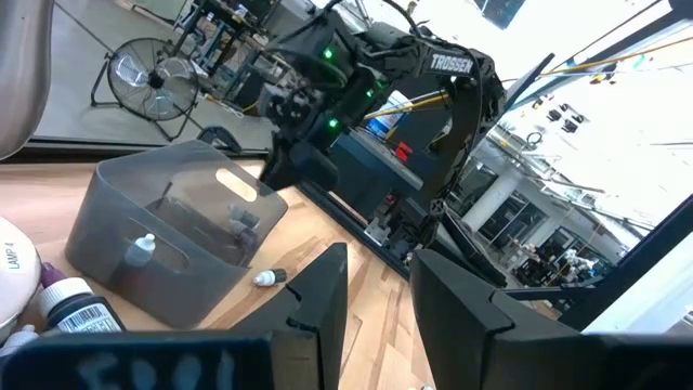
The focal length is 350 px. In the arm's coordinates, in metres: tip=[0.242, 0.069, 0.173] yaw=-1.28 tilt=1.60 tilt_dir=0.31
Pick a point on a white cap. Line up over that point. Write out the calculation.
White cap: at (56, 297)
Spot straight below the gripper: below the picture
Offset right in the picture ~ -0.103 m
Offset up in the picture ~ 0.068 m
Picture right, in the arm's axes = (cos(yaw), sin(yaw)) = (cos(-1.28), sin(-1.28)) = (0.287, -0.958)
Picture up, in the arm's axes = (-sin(yaw), cos(yaw)) = (0.958, 0.287)
Move = offset right * picture right + offset up * picture up = -0.103 * (0.287, -0.958) + 0.068 * (0.958, 0.287) = (0.036, 0.118) m
Goal = tip + move = (0.242, 0.069) + (0.036, 0.118) = (0.278, 0.187) m
Distance to move = sqrt(0.036**2 + 0.118**2) = 0.123 m
Lined up before the move (within 0.02 m)? 0.123 >= 0.02, so no
